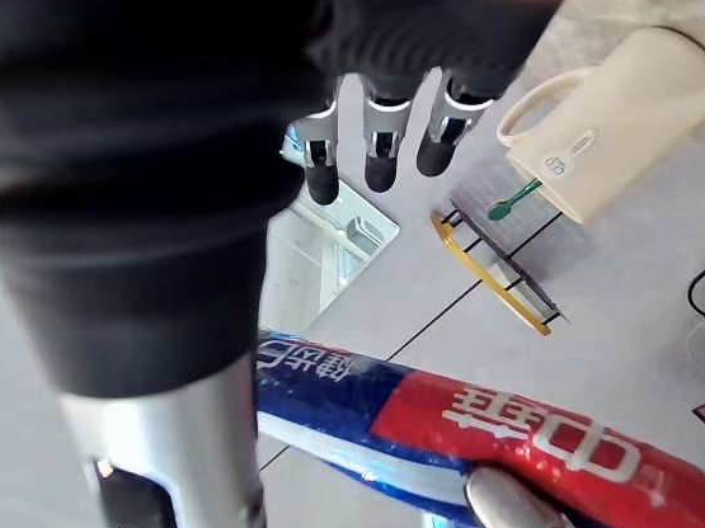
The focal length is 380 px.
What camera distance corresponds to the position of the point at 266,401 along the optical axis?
15.1 centimetres

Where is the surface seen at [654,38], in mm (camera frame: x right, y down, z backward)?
(234, -175, -315)

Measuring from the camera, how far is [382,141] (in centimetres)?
15.9

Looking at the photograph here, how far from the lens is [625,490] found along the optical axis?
4.11 inches

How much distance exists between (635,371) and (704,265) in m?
0.222

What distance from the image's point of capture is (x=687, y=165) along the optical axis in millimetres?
595

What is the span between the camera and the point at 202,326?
0.066 metres

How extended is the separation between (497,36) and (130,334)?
77mm

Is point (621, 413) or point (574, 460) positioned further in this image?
point (621, 413)

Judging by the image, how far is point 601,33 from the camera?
0.370 meters

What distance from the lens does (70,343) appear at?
6.0 centimetres

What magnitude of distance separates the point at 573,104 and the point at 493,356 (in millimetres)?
477

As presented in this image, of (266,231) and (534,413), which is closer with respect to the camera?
(266,231)

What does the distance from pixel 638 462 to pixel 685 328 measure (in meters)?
0.808

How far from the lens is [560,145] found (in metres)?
0.342

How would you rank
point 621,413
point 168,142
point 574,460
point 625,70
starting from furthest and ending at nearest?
1. point 621,413
2. point 625,70
3. point 574,460
4. point 168,142

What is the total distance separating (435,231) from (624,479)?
57.4 centimetres

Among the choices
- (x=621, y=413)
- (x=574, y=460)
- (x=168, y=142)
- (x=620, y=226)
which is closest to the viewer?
(x=168, y=142)

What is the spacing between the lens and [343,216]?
701 mm

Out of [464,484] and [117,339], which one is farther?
[464,484]

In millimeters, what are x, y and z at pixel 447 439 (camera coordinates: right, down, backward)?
(30, 57, -124)

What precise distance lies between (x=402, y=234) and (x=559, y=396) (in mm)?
445

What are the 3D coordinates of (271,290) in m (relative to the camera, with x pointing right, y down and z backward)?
(-0.161, 0.051, -0.746)
